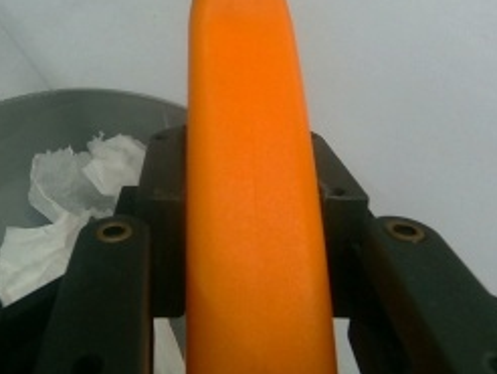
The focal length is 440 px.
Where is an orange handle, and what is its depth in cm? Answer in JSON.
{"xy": [261, 334], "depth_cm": 6.5}
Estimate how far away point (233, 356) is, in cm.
6.4
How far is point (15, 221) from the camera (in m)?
0.204
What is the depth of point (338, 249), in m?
0.079
